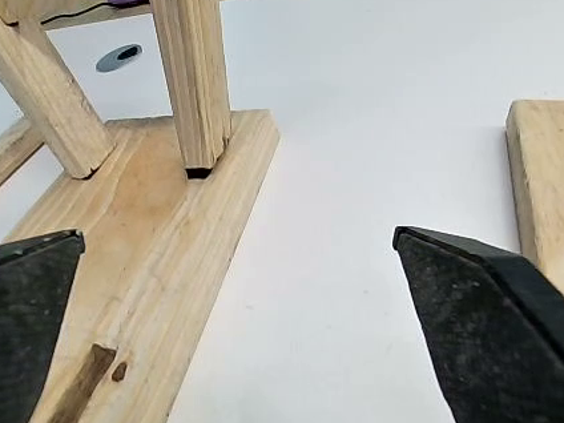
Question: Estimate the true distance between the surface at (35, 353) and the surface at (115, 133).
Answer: 24.9 centimetres.

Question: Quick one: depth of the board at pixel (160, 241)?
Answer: 19.9 centimetres.

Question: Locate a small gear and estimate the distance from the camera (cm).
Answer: I don't see a small gear.

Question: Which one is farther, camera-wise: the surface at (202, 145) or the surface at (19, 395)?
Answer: The surface at (202, 145).

